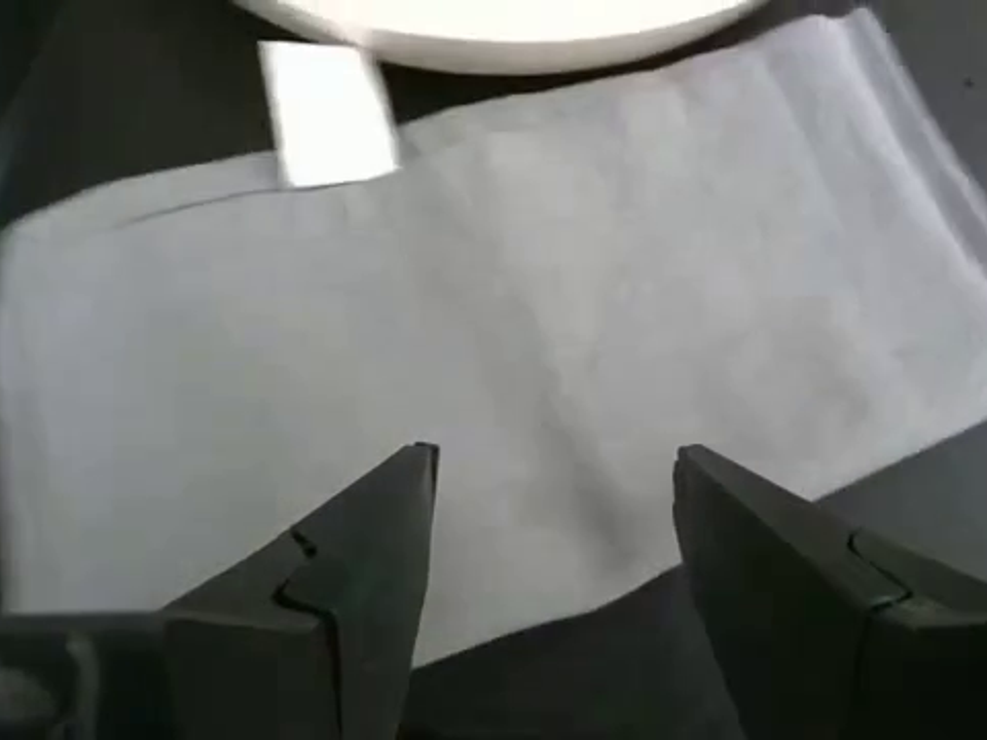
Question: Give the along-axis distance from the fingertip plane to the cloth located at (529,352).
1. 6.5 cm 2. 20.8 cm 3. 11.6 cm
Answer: 1.

